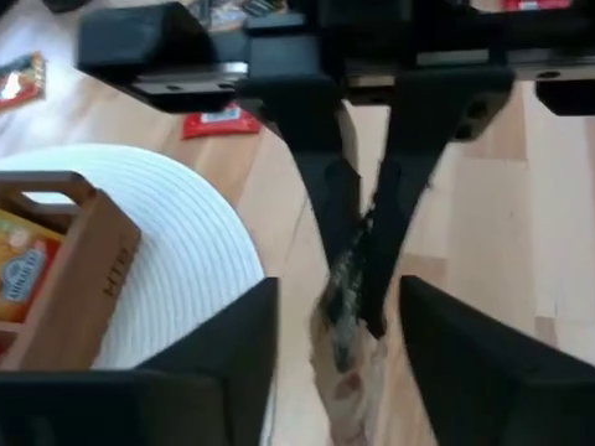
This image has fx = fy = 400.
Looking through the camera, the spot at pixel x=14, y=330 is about 188 millimetres away.
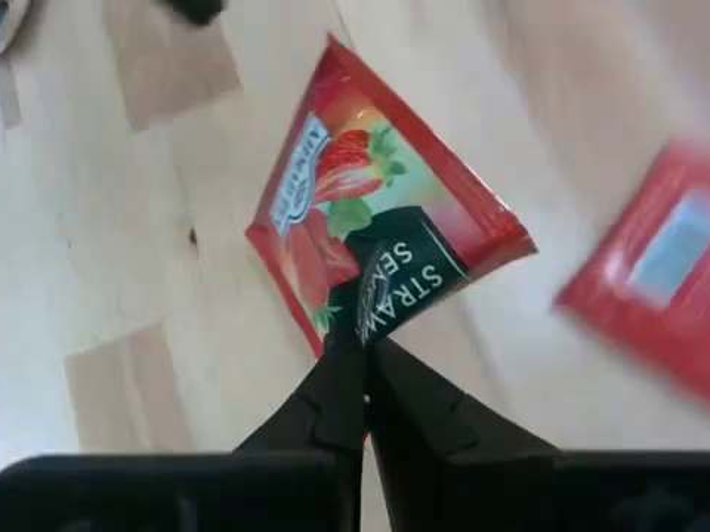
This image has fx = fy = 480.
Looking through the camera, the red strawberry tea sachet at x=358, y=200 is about 99 millimetres away.
